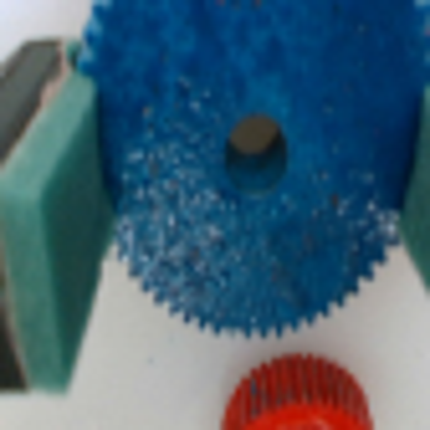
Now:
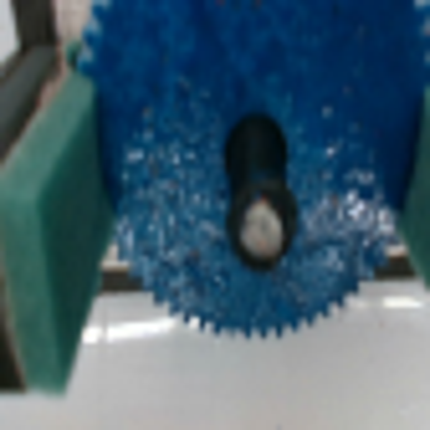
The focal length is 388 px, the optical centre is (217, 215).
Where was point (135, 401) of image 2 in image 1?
out of view
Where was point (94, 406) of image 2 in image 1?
out of view
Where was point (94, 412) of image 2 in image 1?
out of view
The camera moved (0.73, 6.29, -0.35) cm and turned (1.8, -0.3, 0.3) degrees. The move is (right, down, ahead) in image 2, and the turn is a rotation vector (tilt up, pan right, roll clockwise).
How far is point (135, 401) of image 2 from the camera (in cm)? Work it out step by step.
Same point in image 1: out of view, so can't triangulate
Depth ≈ 40.8 cm
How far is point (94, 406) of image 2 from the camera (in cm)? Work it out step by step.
Same point in image 1: out of view, so can't triangulate
Depth ≈ 41.0 cm
